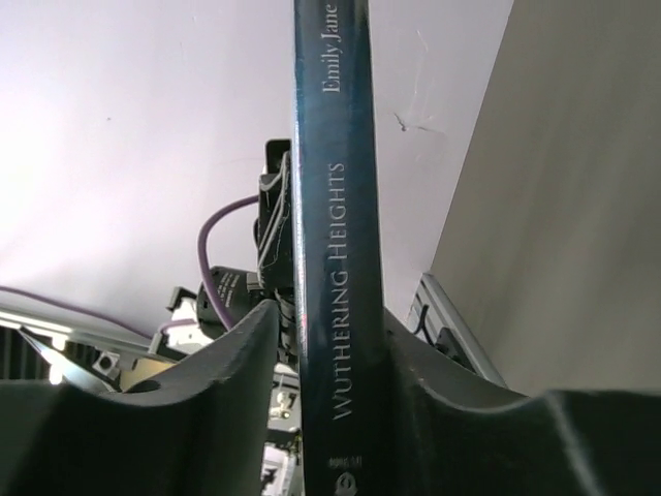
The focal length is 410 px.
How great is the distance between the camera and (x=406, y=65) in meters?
0.692

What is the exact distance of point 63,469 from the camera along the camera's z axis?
0.109 ft

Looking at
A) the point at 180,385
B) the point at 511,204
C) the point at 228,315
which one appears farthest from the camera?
the point at 511,204

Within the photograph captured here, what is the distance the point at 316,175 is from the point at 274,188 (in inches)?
6.40

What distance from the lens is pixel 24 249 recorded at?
806mm

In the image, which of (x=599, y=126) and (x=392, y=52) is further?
(x=392, y=52)

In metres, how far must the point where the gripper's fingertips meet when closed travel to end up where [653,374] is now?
0.228

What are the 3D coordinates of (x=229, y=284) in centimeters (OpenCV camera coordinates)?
(-8.3, 2.7, 33.4)

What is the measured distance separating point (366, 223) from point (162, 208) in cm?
75.2

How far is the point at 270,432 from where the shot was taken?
1.420 meters

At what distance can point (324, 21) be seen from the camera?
0.327ft

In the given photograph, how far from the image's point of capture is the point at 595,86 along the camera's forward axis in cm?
37.0

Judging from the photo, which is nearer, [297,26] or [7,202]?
[297,26]

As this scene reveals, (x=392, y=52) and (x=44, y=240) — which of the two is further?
(x=44, y=240)

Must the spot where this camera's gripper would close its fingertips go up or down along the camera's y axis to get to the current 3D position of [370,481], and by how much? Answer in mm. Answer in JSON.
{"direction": "down", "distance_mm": 33}

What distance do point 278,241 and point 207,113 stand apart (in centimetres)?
58.8

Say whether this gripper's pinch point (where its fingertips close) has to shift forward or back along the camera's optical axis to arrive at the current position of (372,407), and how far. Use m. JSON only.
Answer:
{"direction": "back", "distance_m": 0.053}

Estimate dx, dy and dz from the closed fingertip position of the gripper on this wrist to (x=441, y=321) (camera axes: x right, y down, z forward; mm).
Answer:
(173, 87, 465)

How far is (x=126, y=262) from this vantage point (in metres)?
0.806

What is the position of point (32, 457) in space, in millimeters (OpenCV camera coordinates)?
(-22, 16, 30)

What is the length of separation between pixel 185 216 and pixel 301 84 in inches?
28.68

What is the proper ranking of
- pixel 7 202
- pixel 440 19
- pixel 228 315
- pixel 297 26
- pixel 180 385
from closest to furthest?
1. pixel 180 385
2. pixel 297 26
3. pixel 228 315
4. pixel 440 19
5. pixel 7 202

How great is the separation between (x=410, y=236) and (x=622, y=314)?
503 millimetres

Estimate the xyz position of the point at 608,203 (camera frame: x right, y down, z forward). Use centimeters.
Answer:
(22.1, -3.8, 31.8)

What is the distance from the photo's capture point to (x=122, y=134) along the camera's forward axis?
0.736 metres

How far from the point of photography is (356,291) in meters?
0.098

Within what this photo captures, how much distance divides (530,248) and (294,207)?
38.7cm
